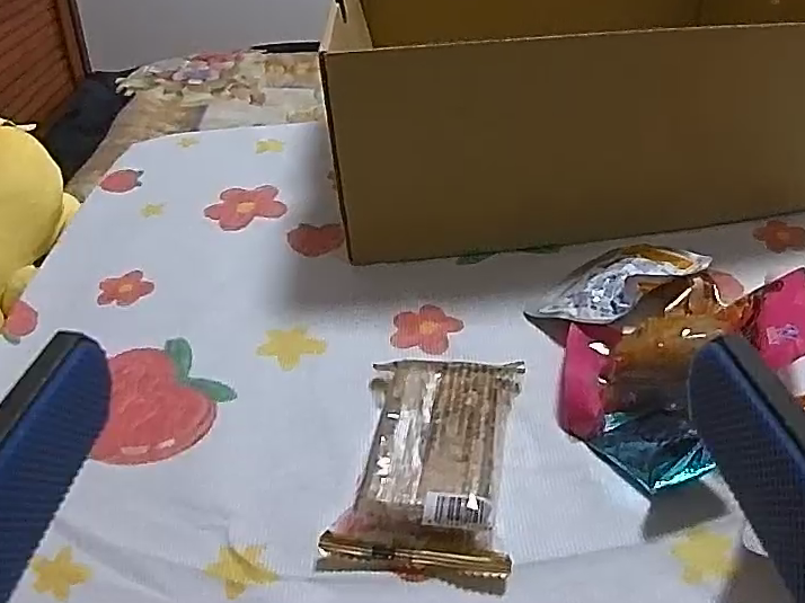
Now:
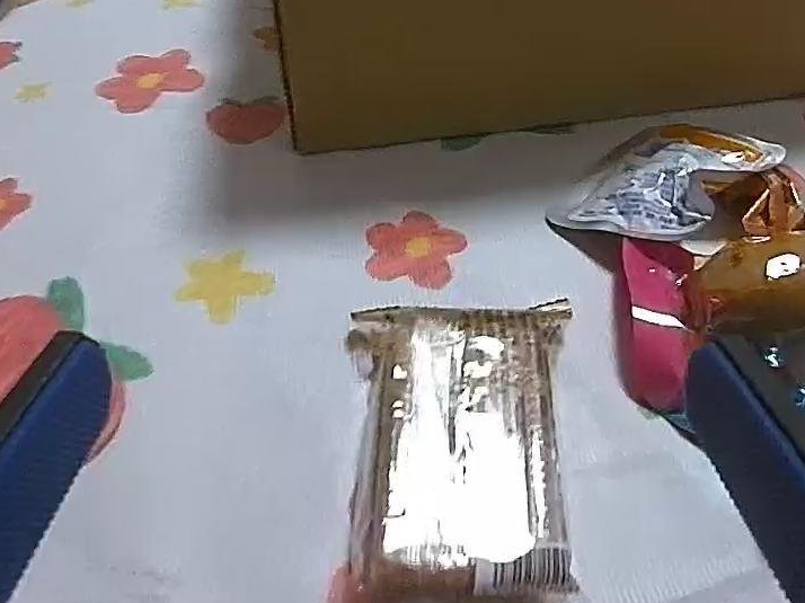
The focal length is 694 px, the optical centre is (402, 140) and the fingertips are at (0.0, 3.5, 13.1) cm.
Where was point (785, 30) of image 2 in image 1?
[731, 168]
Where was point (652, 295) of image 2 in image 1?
[584, 360]
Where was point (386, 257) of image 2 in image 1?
[405, 333]
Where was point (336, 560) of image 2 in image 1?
[343, 508]
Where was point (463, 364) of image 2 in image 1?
[438, 396]
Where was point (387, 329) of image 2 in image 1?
[394, 375]
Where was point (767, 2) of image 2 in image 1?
[712, 147]
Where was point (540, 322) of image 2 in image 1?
[497, 374]
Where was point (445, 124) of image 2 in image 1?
[463, 244]
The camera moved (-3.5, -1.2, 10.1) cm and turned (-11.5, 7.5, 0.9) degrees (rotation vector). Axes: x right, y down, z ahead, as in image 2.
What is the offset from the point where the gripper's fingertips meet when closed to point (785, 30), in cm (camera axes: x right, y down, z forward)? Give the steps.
In image 1: (731, 168)
Lens distortion: too large to triangulate
Depth: about 27.1 cm
Right of the camera: about 16.9 cm
Down from the camera: about -4.9 cm
Offset = (right, down, depth) - fingertips = (16.9, -4.9, 27.1) - (0.0, 3.5, 13.1) = (16.9, -8.4, 14.0) cm
Between the fingers? no
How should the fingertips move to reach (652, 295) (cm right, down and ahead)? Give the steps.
In image 1: (584, 360)
Lens distortion: large, but it mostly cancels out here
With the camera's turn undone = (584, 360) rotated by (11.5, -7.5, -0.9) degrees = (486, 208)
Shift in x = 486 - 652 = -166 px
Pixels from centre = 486 - 402 = 84 px
Depth = (focal length * move right - pixels from centre * move ahead) / shift = (694 * (-3.5) - 84 * 10.1) / (-166) = (-2429 - 848.4) / (-166) = -3277.4 / (-166) = 19.7 cm
Right of the camera: about 7.6 cm
Down from the camera: about 4.7 cm
Offset = (right, down, depth) - fingertips = (7.6, 4.7, 19.7) - (0.0, 3.5, 13.1) = (7.6, 1.2, 6.6) cm
Between the fingers? no
